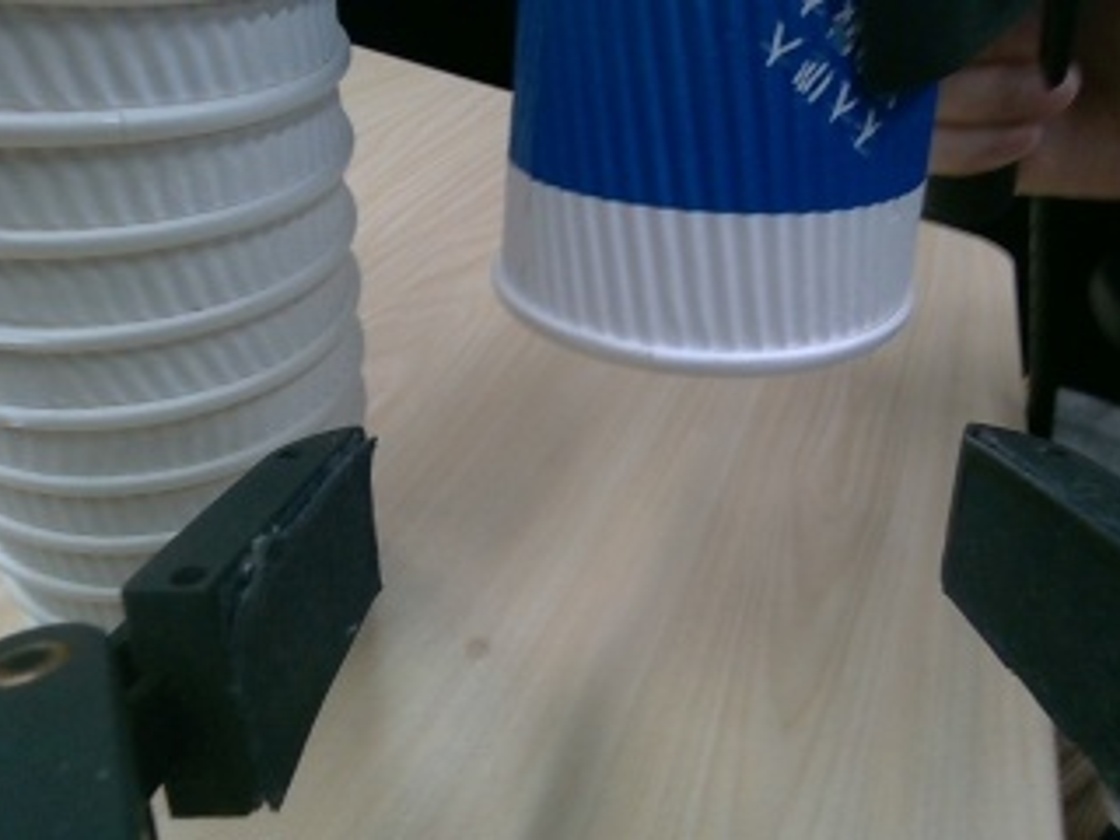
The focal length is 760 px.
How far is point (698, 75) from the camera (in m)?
0.097
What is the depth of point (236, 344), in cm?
11.8
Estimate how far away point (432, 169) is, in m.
0.415
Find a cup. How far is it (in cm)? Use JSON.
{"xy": [715, 183], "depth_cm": 10.2}
